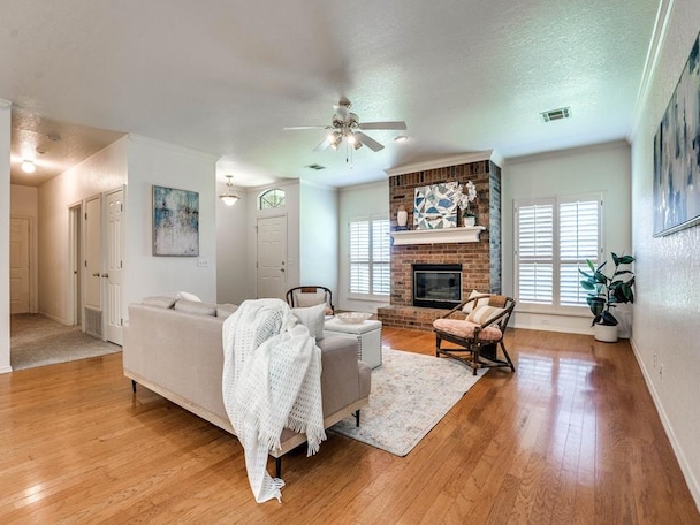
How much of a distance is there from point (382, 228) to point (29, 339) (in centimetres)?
600

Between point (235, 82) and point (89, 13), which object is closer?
point (89, 13)

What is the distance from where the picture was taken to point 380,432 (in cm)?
235

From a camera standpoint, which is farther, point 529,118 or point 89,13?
point 529,118

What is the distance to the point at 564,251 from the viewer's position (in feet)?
17.4

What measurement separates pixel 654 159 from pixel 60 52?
4.80 m

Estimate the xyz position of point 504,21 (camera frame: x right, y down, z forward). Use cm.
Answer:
(109, -169, 247)

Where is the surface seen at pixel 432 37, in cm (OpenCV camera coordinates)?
(62, -169, 265)

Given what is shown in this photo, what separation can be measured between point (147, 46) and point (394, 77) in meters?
2.00

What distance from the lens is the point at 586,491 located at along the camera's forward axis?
1.75m

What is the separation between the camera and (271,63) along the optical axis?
298cm

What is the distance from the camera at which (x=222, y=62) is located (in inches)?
117

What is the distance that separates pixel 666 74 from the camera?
7.99ft

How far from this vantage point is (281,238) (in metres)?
7.47

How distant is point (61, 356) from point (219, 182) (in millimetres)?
4265

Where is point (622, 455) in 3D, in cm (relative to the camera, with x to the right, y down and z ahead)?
(161, 114, 206)

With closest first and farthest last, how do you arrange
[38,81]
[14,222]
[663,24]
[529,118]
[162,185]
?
[663,24] < [38,81] < [529,118] < [162,185] < [14,222]

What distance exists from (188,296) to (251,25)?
2225 mm

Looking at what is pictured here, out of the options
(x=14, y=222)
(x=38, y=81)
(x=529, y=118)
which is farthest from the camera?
(x=14, y=222)

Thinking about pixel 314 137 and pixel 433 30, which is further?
pixel 314 137

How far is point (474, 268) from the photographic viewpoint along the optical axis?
5605 millimetres

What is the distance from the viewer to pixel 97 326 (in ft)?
17.4

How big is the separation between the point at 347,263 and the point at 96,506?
6418 millimetres
